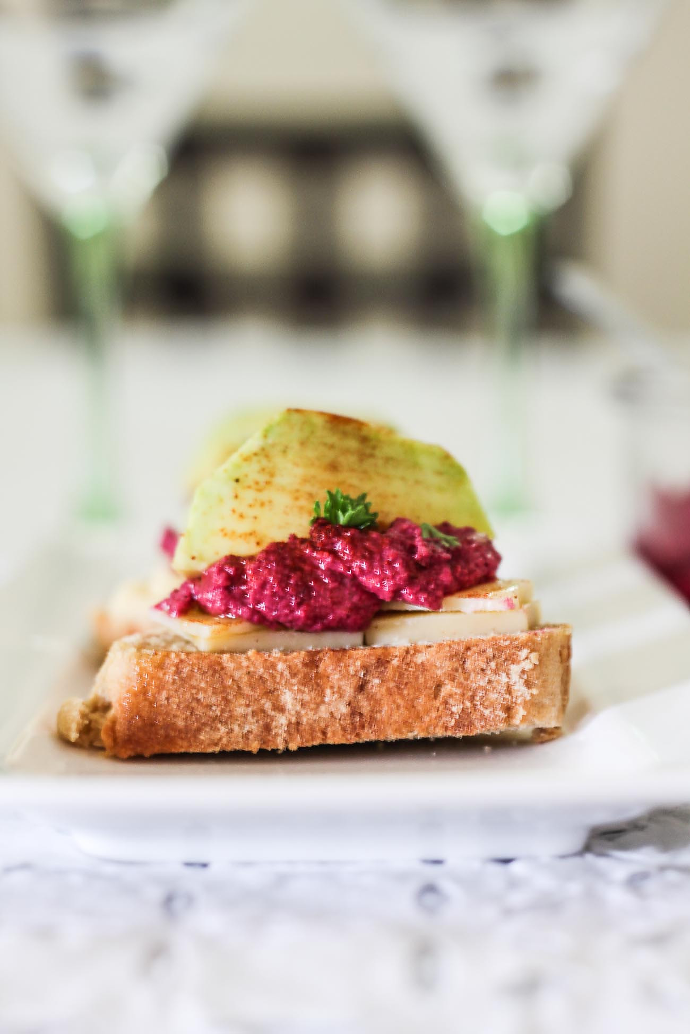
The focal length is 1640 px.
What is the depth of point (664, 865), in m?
0.24
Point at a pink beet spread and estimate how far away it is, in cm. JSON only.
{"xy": [337, 576], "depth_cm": 27.4}
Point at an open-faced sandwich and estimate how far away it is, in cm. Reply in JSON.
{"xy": [331, 608], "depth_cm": 27.3}
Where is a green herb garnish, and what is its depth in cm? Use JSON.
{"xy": [345, 510], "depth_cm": 28.2}
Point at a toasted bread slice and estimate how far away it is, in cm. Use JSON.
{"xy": [319, 695], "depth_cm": 27.2}
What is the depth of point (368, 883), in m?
0.24
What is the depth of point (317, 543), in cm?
27.8
